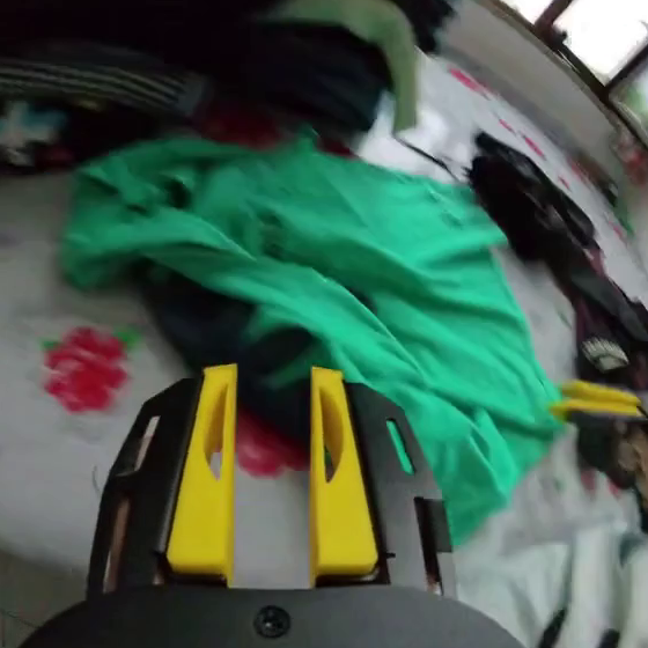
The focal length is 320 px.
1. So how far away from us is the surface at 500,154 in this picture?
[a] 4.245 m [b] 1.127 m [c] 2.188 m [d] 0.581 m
d
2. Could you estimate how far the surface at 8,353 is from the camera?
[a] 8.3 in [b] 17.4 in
a
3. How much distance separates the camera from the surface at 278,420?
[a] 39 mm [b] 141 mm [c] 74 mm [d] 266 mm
d
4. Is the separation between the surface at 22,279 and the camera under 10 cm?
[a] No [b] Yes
a
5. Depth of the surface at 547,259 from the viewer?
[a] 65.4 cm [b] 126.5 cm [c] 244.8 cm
a
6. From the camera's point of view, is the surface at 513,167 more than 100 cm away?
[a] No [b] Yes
a
